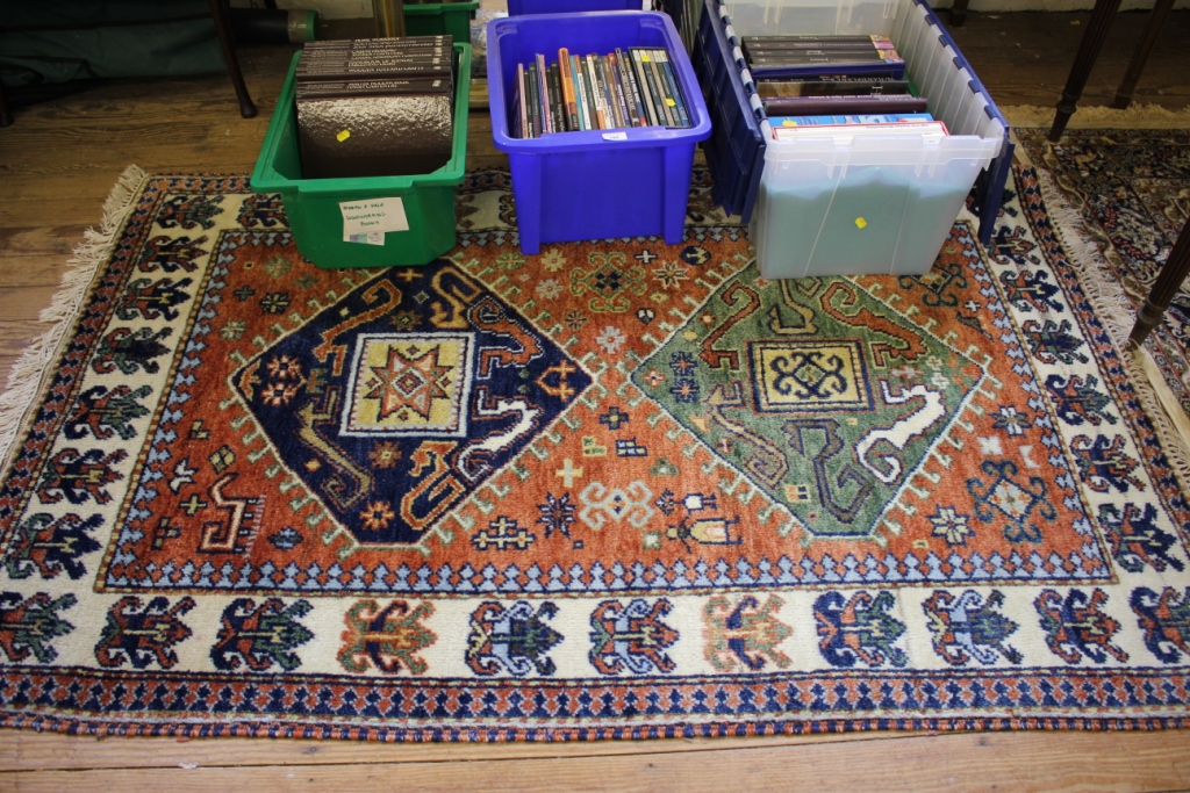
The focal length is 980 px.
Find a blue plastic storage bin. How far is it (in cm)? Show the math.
Pixel: (593, 158)
Opposite edges: (554, 15), (626, 235)
Apparent size = sqrt((626 - 554)**2 + (235 - 15)**2) = 231 px
Real size ~ 41.6 cm
Depth = focal length * real size / apparent size = 980 * 41.6 / 231 = 176.5 cm
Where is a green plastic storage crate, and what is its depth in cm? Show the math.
Pixel: (334, 192)
Opposite edges: (252, 187), (452, 192)
Apparent size = sqrt((452 - 252)**2 + (192 - 187)**2) = 200 px
Real size ~ 35.3 cm
Depth = focal length * real size / apparent size = 980 * 35.3 / 200 = 173.0 cm
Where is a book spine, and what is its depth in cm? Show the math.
Pixel: (567, 88)
Opposite edges: (561, 48), (574, 129)
Apparent size = sqrt((574 - 561)**2 + (129 - 48)**2) = 82 px
Real size ~ 15.0 cm
Depth = focal length * real size / apparent size = 980 * 15.0 / 82 = 179.3 cm
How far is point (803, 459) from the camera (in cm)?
158.2
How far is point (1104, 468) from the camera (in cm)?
156.7
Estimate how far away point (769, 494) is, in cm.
154.3
